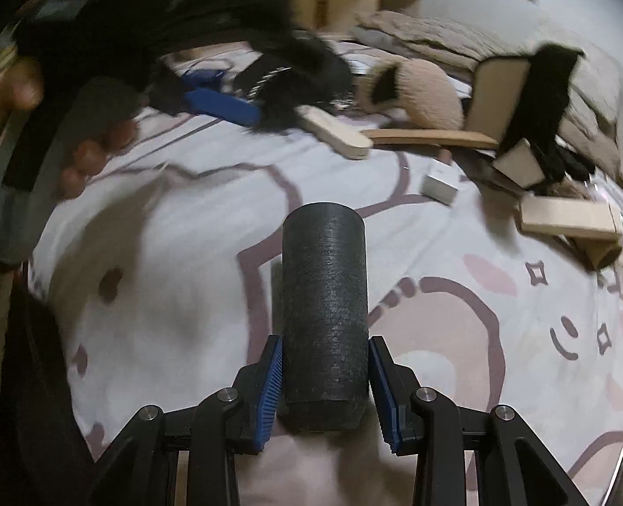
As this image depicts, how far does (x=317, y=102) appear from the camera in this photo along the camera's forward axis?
0.317 m

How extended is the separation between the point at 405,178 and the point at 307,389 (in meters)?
0.215

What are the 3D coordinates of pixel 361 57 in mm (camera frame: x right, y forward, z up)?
(122, 571, 520)

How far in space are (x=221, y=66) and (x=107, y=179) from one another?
0.403 meters

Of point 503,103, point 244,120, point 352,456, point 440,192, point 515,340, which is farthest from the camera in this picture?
point 503,103

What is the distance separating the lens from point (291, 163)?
24.6 centimetres

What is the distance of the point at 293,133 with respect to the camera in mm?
292

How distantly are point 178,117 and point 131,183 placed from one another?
14.7cm

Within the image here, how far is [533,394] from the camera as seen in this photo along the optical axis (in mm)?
106

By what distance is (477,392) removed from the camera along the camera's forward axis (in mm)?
113

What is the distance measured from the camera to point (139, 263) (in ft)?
0.545

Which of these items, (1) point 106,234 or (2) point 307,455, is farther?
(1) point 106,234

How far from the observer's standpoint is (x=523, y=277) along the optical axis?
16.5 centimetres

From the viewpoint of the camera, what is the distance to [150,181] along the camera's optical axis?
8.75 inches

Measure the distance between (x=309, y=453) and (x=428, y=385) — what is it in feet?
0.228

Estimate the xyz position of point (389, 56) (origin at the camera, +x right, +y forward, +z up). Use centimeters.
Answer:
(9.8, 28.5, 26.8)

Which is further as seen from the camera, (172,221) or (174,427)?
(172,221)

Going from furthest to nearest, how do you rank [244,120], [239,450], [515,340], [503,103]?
[503,103]
[244,120]
[515,340]
[239,450]

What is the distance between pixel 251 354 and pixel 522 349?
0.550 ft

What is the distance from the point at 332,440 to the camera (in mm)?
102

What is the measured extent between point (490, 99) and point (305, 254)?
373mm

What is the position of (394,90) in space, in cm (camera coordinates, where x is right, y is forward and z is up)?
(11.5, 33.1, 24.1)
